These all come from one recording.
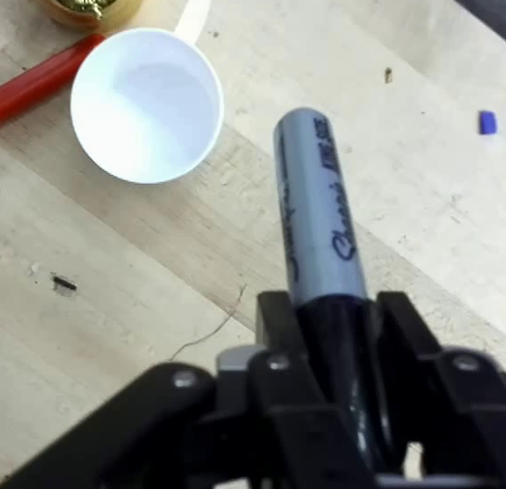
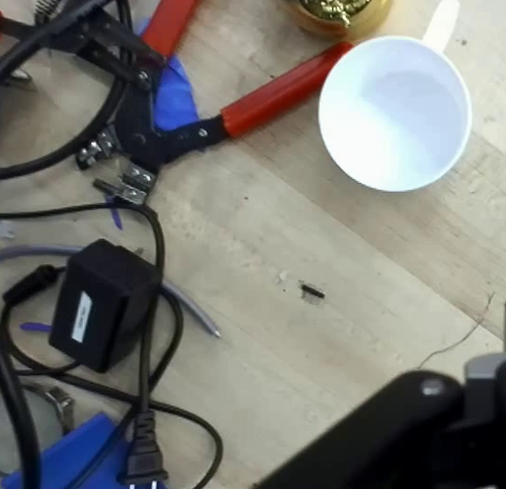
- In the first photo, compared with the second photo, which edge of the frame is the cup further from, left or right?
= right
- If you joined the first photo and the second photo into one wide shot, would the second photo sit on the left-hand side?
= yes
